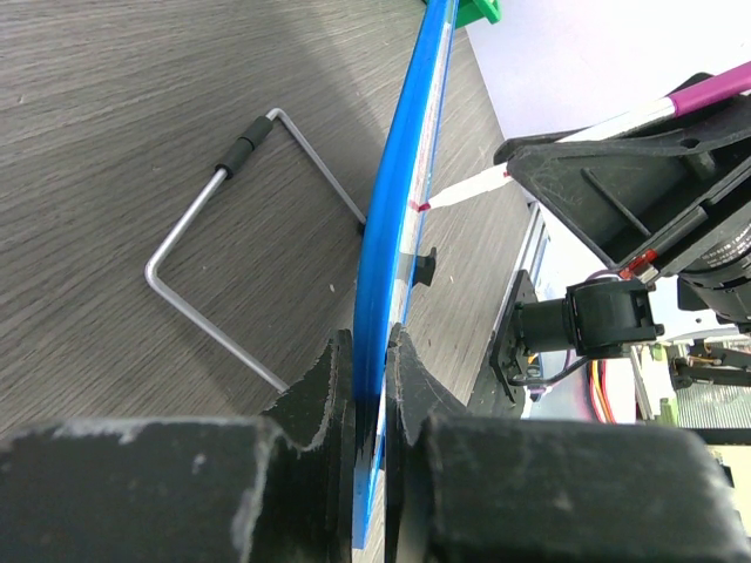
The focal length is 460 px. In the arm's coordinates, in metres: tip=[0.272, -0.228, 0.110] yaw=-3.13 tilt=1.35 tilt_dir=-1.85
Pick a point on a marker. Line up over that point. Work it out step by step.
Marker: pixel (682, 106)
Going straight down, the gripper lands at: (192, 369)
Error right in the image ≈ 0.111 m
Error up in the image ≈ 0.116 m
Image right, in the arm's axes = (cos(yaw), sin(yaw)) = (cos(-3.13), sin(-3.13)) = (-1.000, -0.012)
Image up, in the arm's axes = (-sin(yaw), cos(yaw)) = (0.012, -1.000)
Move = error right · image right + error up · image up = 0.111 · (-1.000, -0.012) + 0.116 · (0.012, -1.000) = (-0.110, -0.117) m
Goal = tip + move = (0.272, -0.228) + (-0.110, -0.117) = (0.162, -0.345) m
Distance to move = √((-0.110)² + (-0.117)²) = 0.161 m
Lined up to begin with (within 0.02 m)? 0.161 ≥ 0.02, so no
